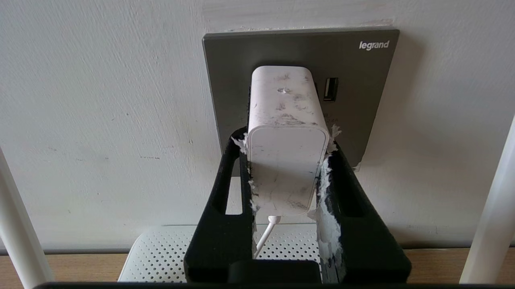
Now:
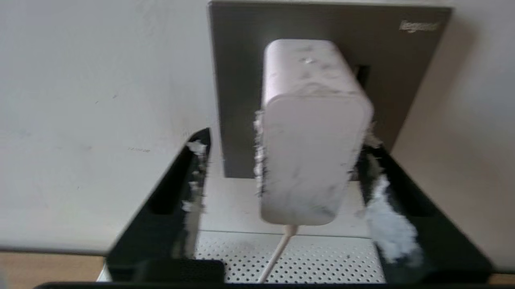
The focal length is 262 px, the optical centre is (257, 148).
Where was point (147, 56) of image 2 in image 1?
[154, 81]
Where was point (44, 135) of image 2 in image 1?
[69, 150]
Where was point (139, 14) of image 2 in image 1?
[146, 48]
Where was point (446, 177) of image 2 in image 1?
[419, 165]
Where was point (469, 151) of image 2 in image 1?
[435, 141]
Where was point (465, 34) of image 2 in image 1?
[415, 47]
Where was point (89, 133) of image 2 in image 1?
[107, 146]
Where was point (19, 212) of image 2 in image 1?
[48, 218]
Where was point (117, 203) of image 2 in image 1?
[133, 205]
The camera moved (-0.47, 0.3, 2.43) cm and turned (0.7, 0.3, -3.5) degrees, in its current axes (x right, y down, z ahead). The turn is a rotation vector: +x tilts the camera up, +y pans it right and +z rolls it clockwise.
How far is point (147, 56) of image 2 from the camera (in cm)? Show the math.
In image 1: (154, 81)
Lens distortion: small
Corrected for the turn = (154, 81) rotated by (-0.7, -0.3, 3.5) degrees = (157, 78)
Parallax in y = 78 - 56 = 22 px
Pixels from centre = 78 - 148 = -70 px
Depth = (focal length × move down - pixels from centre × move ahead) / parallax = (262 × 0.3 - (-70) × 2.43) / 22 = (78.6 - (-170.1)) / 22 = 248.7 / 22 = 11.3 cm
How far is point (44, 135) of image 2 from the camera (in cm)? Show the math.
In image 1: (69, 150)
Lens distortion: small
Corrected for the turn = (69, 150) rotated by (-0.7, -0.3, 3.5) degrees = (67, 142)
Parallax in x = 67 - 44 = 23 px
Pixels from centre = 67 - 257 = -190 px
Depth = (focal length × move right - pixels from centre × move ahead) / parallax = (262 × (-0.47) - (-190) × 2.43) / 23 = (-123.14 - (-461.7)) / 23 = 338.56 / 23 = 14.7 cm
